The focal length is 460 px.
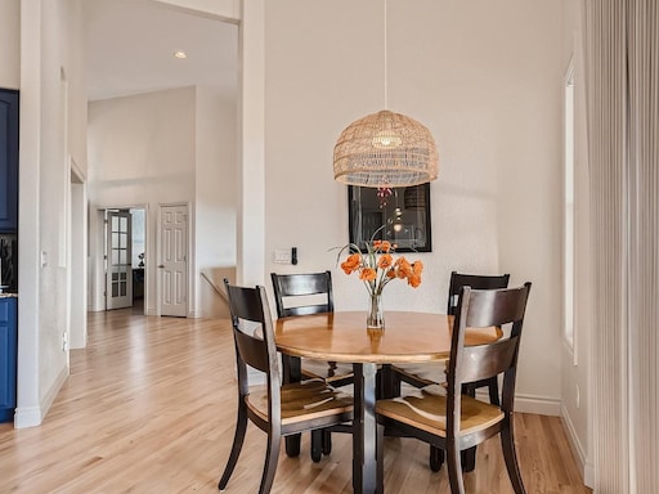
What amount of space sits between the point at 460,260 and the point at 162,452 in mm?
2366

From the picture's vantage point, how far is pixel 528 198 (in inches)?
129

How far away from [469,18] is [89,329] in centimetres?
649

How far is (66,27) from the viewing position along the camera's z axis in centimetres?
478

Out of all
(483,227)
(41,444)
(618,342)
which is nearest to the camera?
(618,342)

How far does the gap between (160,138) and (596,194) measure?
810cm

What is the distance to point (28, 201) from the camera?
3215 mm

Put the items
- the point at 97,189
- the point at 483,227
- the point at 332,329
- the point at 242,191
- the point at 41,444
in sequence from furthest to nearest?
1. the point at 97,189
2. the point at 242,191
3. the point at 483,227
4. the point at 41,444
5. the point at 332,329

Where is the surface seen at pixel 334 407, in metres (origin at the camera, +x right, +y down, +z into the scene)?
(0.02, 0.73, 2.08)

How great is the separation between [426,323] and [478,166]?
4.93 feet

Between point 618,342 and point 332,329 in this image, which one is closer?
point 618,342

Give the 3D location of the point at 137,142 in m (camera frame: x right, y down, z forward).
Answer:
(-3.58, -1.96, 8.83)

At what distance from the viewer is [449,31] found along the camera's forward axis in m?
3.53

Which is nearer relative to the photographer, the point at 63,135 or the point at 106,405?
the point at 106,405

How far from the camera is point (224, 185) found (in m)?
8.74

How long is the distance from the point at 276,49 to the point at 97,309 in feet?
22.7

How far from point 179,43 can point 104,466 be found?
5.84 meters

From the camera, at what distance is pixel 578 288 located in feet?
8.13

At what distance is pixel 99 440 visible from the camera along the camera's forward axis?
2.87m

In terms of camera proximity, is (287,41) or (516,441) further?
(287,41)

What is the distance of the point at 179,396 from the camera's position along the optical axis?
370cm

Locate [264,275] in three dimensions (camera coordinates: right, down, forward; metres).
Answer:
(-0.57, 0.26, 4.13)

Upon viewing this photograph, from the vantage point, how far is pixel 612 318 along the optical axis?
193cm
